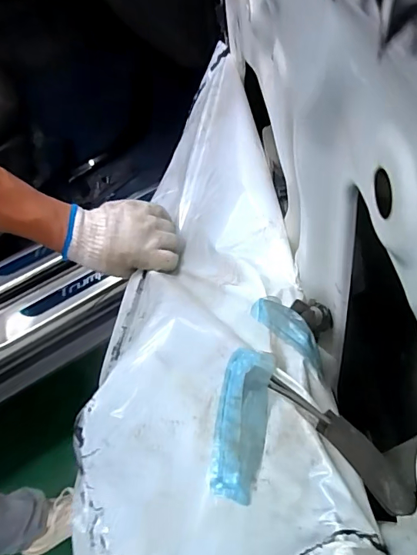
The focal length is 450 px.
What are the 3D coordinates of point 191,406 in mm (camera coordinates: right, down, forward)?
(-11, 99, 342)

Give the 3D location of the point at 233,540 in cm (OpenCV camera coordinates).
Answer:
(1.8, 17.8, 29.8)

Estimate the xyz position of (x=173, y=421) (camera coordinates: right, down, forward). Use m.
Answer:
(-0.025, 0.111, 0.346)

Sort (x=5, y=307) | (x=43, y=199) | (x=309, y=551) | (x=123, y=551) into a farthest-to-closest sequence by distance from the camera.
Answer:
(x=5, y=307)
(x=43, y=199)
(x=123, y=551)
(x=309, y=551)

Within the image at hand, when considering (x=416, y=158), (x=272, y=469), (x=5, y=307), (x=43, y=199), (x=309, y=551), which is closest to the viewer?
(x=416, y=158)

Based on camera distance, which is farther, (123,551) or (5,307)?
(5,307)

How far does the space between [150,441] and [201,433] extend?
0.050 meters

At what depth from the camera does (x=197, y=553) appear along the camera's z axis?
1.053 ft

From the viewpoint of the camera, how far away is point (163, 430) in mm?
350

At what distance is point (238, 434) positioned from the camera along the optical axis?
310mm

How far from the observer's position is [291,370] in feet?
0.997

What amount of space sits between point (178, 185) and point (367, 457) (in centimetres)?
51.7

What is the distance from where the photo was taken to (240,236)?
448mm

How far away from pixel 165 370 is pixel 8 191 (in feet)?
0.827

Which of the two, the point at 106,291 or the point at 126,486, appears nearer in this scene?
the point at 126,486

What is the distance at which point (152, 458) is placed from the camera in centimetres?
35.3

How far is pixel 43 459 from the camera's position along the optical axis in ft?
4.316

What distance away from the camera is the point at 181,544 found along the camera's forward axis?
1.081ft

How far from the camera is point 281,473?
0.923 ft

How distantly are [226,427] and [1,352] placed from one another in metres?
0.737

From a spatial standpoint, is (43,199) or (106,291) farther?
(106,291)

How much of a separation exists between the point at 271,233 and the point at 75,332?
69.1cm

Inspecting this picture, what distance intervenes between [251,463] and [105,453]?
13.6cm
